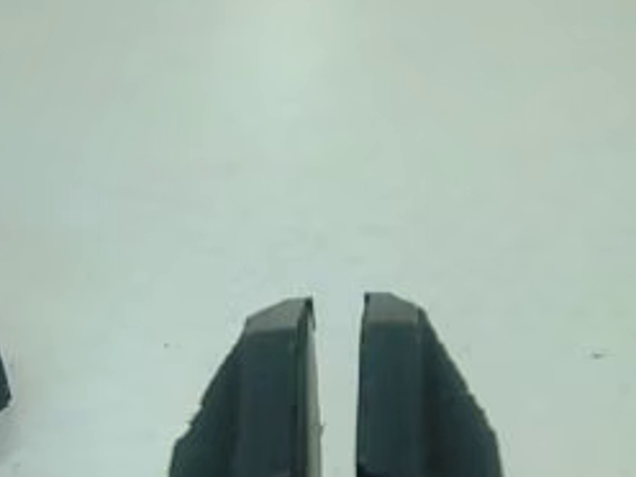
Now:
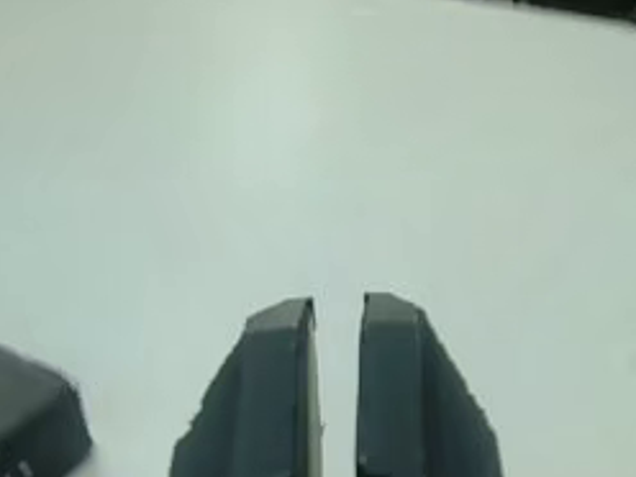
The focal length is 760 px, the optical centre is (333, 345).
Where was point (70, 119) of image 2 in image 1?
[64, 54]
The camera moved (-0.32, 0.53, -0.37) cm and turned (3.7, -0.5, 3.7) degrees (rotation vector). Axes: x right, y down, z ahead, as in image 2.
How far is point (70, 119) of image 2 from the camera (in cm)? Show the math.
Match in image 1: (64, 54)
Lens distortion: small
Without the rotation = (64, 54) rotated by (-3.7, 0.5, -3.7) degrees = (61, 127)
Disparity in x = 61 - 70 = -9 px, too small to triangulate
Depth by eye ≈ 38.7 cm
